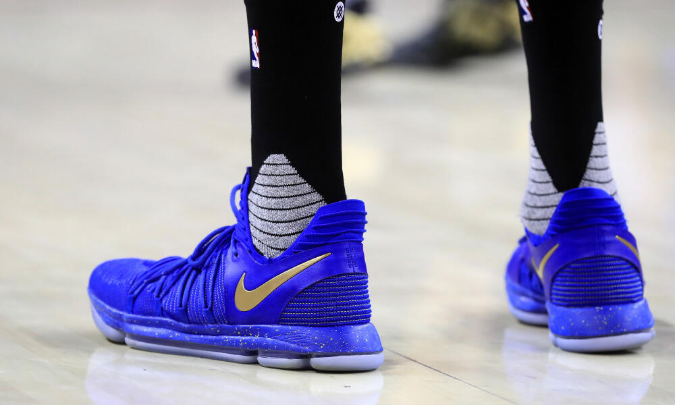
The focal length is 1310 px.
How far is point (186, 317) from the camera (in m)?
1.555
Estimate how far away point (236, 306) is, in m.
1.519
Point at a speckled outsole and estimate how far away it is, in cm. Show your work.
Position in the image: (233, 353)
Edges: (97, 327), (376, 367)
Size in pixels = sqrt((376 - 97)**2 + (367 - 327)**2) = 282 px
Physical size ~ 32.6 cm
Distance = focal length * physical size / size in pixels = 1310 * 32.6 / 282 = 151.4 cm
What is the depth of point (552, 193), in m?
1.666
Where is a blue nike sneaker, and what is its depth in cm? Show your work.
Position in the image: (250, 296)
Edges: (92, 302), (366, 292)
Size in pixels = sqrt((366 - 92)**2 + (302 - 292)**2) = 274 px
Physical size ~ 31.4 cm
Distance = focal length * physical size / size in pixels = 1310 * 31.4 / 274 = 150.1 cm
